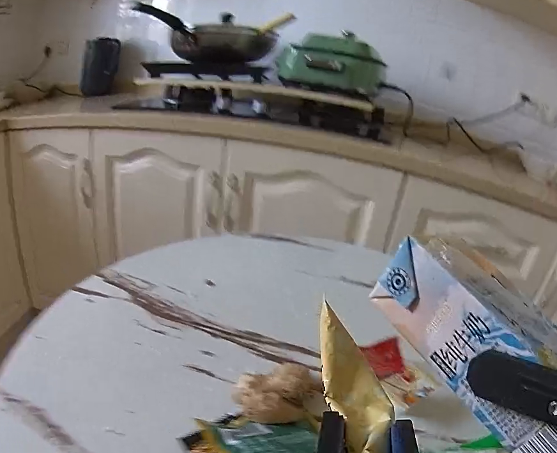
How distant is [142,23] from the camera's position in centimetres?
152.2

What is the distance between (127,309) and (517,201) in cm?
84.7

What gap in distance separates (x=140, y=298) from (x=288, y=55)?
2.610 ft

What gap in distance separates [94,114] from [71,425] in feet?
3.244

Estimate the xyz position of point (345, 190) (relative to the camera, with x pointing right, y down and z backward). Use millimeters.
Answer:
(154, -85, -957)

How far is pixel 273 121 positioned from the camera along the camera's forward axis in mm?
1019

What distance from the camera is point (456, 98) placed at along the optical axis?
1.339 meters

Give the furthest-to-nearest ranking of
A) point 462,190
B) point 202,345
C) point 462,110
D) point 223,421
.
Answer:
1. point 462,110
2. point 462,190
3. point 202,345
4. point 223,421

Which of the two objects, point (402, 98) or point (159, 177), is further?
point (402, 98)

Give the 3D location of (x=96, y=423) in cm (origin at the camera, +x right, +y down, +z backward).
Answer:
(-15.6, 14.6, -28.5)

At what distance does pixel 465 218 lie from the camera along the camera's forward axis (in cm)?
90.0

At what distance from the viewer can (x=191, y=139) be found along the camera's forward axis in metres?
1.010

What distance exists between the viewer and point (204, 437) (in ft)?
0.904

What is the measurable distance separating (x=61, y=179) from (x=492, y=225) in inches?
48.45

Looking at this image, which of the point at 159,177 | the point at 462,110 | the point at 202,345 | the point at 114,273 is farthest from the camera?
the point at 462,110

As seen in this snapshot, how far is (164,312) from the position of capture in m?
0.430

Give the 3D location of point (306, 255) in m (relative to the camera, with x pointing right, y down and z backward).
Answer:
(0.041, 0.042, -0.589)

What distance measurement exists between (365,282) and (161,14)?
0.853 meters

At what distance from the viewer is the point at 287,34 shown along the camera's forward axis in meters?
1.413

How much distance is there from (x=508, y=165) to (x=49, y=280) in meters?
1.649

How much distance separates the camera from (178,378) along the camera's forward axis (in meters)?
0.343

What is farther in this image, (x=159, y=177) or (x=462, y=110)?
(x=462, y=110)

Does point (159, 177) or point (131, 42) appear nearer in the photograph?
point (159, 177)
